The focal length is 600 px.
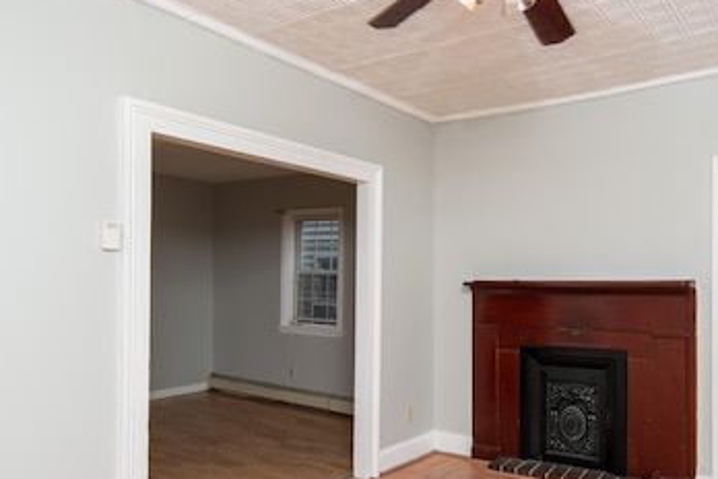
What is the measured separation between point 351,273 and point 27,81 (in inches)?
164

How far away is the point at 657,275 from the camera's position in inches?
140

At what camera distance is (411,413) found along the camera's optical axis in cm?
434

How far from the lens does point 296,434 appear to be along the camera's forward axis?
17.1 ft

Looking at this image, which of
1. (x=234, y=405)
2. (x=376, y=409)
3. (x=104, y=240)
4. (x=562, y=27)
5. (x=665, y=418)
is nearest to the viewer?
(x=562, y=27)

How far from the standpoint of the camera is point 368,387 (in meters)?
4.02

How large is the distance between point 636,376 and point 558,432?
2.25ft

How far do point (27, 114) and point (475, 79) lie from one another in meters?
2.39

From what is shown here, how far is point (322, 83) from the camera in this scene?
379cm

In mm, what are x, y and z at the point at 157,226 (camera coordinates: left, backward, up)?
(2219, -7333, 113)

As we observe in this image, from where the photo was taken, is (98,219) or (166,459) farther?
(166,459)

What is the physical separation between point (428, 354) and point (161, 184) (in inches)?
168

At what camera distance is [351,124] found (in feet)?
13.1

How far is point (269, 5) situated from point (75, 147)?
3.47 feet

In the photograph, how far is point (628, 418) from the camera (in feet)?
11.5

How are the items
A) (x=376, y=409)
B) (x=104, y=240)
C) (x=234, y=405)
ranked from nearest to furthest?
1. (x=104, y=240)
2. (x=376, y=409)
3. (x=234, y=405)

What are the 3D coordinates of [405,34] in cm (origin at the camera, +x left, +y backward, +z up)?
(-26, -320, 103)

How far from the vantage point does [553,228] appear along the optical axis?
4.06m

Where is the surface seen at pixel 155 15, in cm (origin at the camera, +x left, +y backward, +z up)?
(88, -298, 98)

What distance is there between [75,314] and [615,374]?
298 cm

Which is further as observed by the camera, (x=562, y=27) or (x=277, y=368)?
(x=277, y=368)

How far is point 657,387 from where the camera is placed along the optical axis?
11.2 ft

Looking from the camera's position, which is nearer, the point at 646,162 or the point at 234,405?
the point at 646,162
